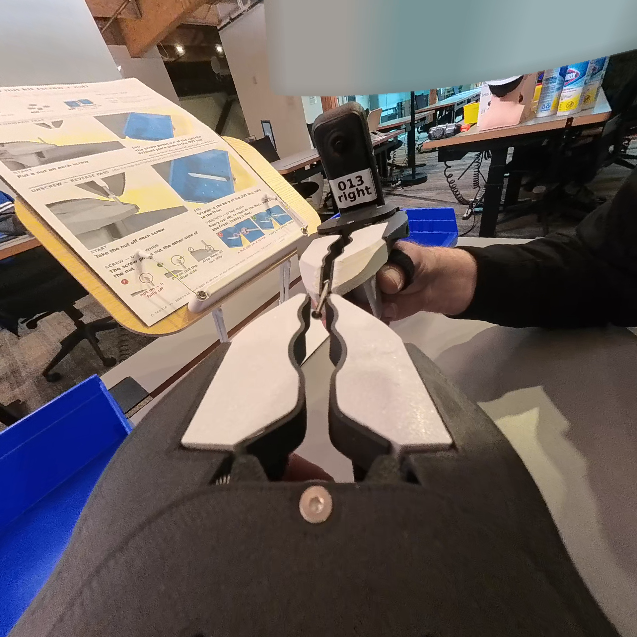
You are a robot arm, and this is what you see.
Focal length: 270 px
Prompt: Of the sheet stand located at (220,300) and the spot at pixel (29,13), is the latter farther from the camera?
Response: Yes

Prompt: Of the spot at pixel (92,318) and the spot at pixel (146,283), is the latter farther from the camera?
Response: No

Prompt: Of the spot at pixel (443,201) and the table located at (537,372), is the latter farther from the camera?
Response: No

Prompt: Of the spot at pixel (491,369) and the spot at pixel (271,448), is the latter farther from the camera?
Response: No

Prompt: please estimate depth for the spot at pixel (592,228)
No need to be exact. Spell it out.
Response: Thirty-one centimetres

